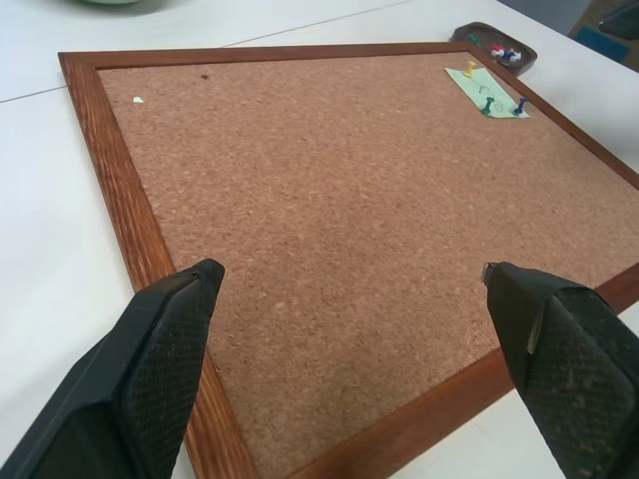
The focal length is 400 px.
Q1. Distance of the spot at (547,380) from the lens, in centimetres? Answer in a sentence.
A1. From where the picture was taken, the spot at (547,380) is about 7.4 centimetres away.

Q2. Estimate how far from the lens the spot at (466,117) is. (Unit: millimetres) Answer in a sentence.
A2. The camera sees the spot at (466,117) at a depth of 327 millimetres.

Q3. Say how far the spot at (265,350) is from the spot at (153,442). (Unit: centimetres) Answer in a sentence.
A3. The estimated distance from the spot at (153,442) to the spot at (265,350) is 9.5 centimetres.

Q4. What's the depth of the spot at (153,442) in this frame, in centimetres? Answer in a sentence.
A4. From the lens, the spot at (153,442) is about 6.4 centimetres away.

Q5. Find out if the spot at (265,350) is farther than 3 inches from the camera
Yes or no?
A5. yes

